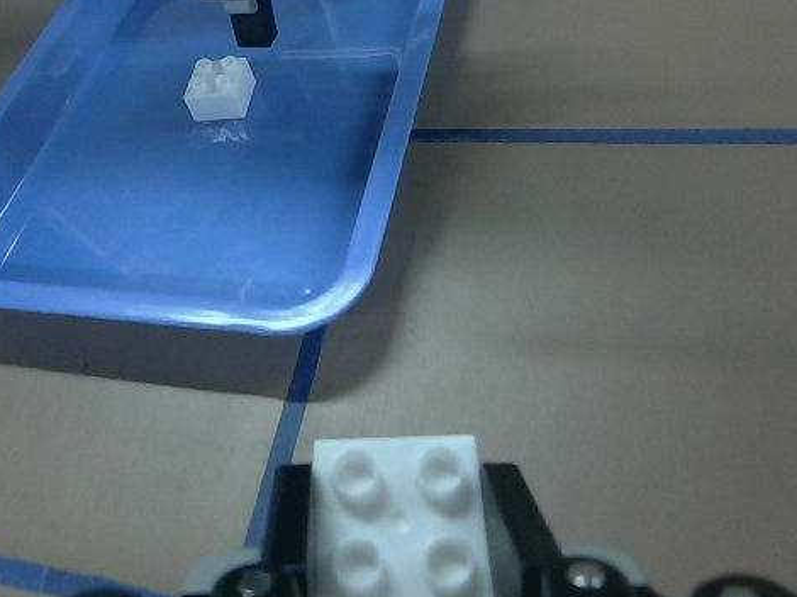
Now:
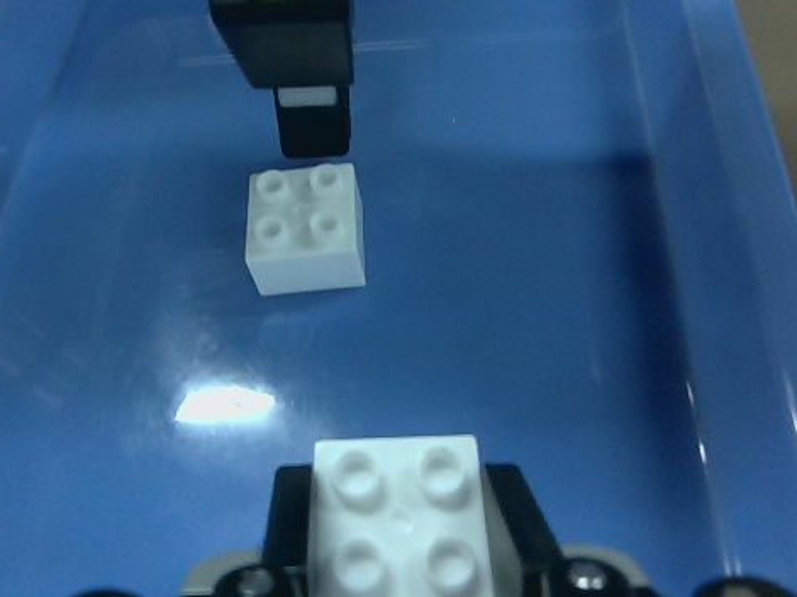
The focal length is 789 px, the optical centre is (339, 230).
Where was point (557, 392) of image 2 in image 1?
[316, 161]
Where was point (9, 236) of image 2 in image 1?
[84, 98]
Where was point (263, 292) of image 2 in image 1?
[196, 119]
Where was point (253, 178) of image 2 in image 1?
[196, 61]
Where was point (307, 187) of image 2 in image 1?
[220, 66]
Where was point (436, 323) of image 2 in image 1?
[273, 133]
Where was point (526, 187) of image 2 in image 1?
[338, 75]
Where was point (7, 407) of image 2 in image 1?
[70, 168]
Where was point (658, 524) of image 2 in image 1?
[339, 209]
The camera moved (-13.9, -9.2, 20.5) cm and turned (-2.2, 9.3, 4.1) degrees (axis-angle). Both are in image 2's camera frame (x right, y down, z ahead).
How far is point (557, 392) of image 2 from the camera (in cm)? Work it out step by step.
In image 1: (316, 161)
Lens distortion: small
Without the rotation = (316, 161) rotated by (2.2, -9.3, -4.1) degrees = (180, 135)
Disparity in x = 180 - 557 = -377 px
Pixels from centre = 180 - 339 = -159 px
Depth = (focal length × move right - pixels from centre × move ahead) / disparity = (789 × (-13.9) - (-159) × 20.5) / (-377) = (-10967.1 - (-3259.5)) / (-377) = -7707.6 / (-377) = 20.4 cm
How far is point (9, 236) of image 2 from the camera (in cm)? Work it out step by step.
In image 1: (84, 98)
Lens distortion: small
Without the rotation = (84, 98) rotated by (2.2, -9.3, -4.1) degrees = (-80, 81)
Disparity in y = 81 - 236 = -155 px
Pixels from centre = 81 - 230 = -149 px
Depth = (focal length × move down - pixels from centre × move ahead) / disparity = (789 × (-9.2) - (-149) × 20.5) / (-155) = (-7258.8 - (-3054.5)) / (-155) = -4204.3 / (-155) = 27.1 cm
